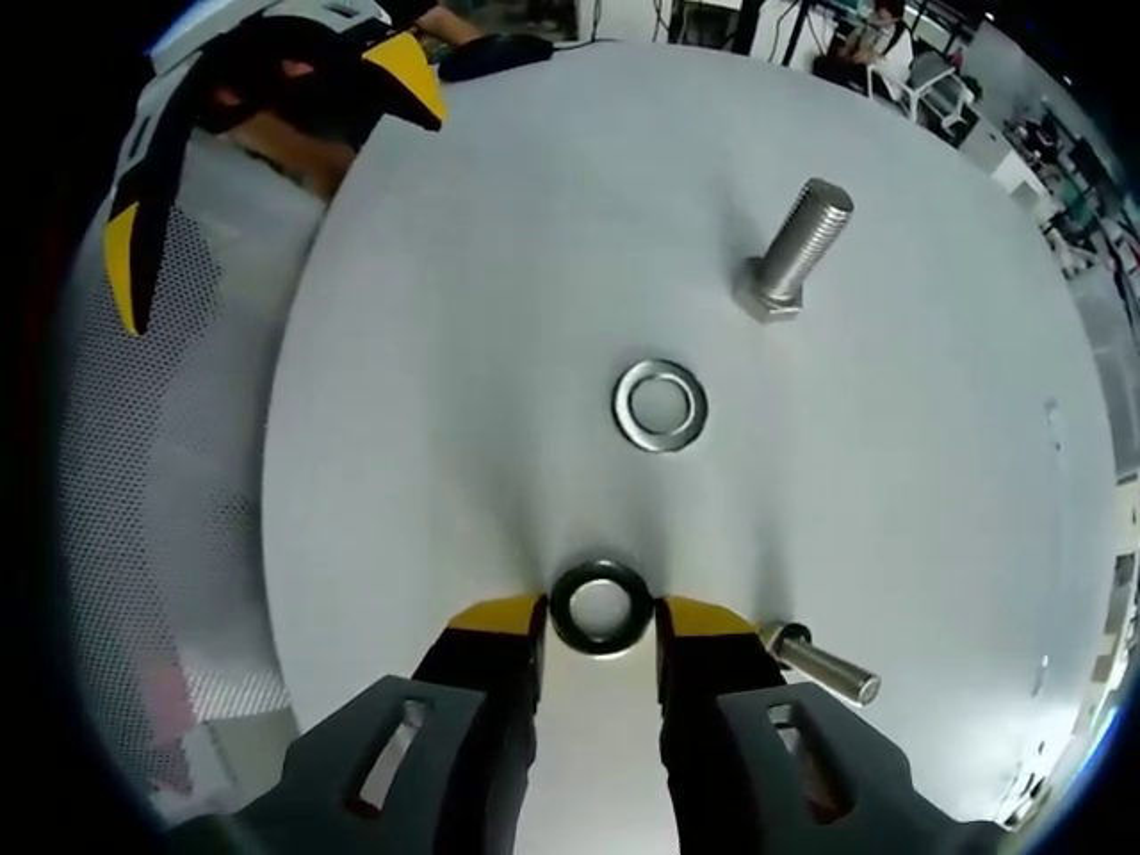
[request] Could you tell me the width of the silver washer seen at (654, 369) in cm?
[reply] Something like 3.5 cm.
[request] What is the depth value of the silver washer seen at (654, 369) in cm?
[reply] That's 14.0 cm.
